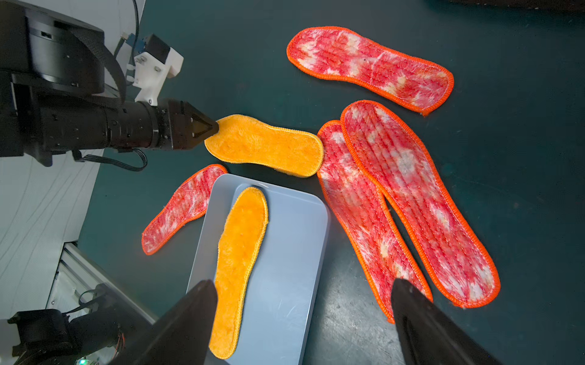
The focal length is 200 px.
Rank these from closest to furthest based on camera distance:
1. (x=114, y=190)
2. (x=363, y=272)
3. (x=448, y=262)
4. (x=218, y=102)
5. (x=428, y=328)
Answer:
1. (x=428, y=328)
2. (x=448, y=262)
3. (x=363, y=272)
4. (x=218, y=102)
5. (x=114, y=190)

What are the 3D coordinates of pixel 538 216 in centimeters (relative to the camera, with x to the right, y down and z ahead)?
(22.9, 3.5, 19.5)

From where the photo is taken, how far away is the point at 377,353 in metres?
0.228

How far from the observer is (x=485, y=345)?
0.195 m

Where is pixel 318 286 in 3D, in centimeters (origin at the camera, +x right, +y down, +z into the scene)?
(2.6, 13.1, 26.3)

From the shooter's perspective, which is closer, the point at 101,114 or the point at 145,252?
the point at 101,114

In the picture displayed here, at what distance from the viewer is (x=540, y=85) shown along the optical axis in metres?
0.210

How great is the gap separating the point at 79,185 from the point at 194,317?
726mm

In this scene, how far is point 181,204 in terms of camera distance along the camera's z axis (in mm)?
382

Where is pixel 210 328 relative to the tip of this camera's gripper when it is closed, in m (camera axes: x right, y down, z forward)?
(-0.043, 0.018, 0.004)

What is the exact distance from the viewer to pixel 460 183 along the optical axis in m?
0.224

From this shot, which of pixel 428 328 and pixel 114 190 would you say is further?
pixel 114 190

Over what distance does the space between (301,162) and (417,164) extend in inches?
5.68

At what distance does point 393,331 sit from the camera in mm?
225

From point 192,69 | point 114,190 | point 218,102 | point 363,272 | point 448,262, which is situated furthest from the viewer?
point 114,190

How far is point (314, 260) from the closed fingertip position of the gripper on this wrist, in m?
0.181

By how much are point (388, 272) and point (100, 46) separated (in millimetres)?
375

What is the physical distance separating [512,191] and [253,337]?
34.7 cm

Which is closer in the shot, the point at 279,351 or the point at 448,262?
the point at 448,262

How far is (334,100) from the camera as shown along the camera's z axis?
11.78 inches

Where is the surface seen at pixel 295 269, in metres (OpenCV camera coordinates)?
(-0.004, 0.115, 0.276)

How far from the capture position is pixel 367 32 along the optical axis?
0.296 m

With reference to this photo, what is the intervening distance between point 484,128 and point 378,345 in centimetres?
25.2

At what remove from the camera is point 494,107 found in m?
0.223

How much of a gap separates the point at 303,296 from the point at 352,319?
0.209ft

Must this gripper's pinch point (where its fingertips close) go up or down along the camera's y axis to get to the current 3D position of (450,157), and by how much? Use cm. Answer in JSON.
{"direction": "up", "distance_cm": 7.2}

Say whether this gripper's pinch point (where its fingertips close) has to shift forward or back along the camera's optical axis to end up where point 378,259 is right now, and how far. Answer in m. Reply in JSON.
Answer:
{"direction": "forward", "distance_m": 0.145}
